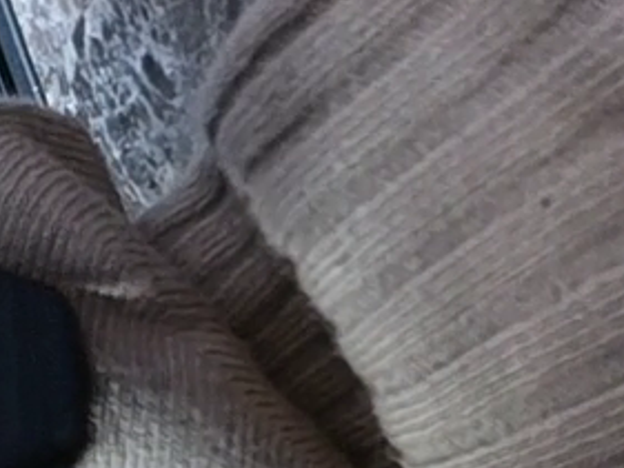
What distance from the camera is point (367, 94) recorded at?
66 millimetres

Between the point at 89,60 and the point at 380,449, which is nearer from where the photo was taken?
the point at 380,449

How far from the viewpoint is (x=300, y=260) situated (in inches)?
2.98

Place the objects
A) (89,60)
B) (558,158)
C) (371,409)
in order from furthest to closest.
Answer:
(89,60) > (371,409) > (558,158)

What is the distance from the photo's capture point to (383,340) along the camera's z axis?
7.0cm

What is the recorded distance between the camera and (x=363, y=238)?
2.73 inches

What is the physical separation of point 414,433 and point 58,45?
8.7 centimetres

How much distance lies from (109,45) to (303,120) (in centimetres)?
4.8

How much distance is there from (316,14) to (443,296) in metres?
0.028

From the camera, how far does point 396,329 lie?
6.9 cm

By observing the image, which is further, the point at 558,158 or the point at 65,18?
the point at 65,18

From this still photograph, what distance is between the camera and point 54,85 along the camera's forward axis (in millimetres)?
126

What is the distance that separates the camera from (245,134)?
3.02 inches

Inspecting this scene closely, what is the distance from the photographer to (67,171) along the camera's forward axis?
7.0 cm

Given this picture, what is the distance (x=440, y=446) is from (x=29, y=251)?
4.3cm

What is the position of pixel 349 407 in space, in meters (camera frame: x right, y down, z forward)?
(0.004, 0.018, 0.079)

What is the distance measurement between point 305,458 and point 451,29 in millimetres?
44

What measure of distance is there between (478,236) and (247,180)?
1.05 inches

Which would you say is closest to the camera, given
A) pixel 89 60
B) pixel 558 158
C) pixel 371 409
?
pixel 558 158

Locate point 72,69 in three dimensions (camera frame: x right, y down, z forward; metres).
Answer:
(-0.039, -0.027, 0.118)

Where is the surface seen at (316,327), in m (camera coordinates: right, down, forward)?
(0.000, 0.010, 0.080)

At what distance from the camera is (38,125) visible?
0.236 ft
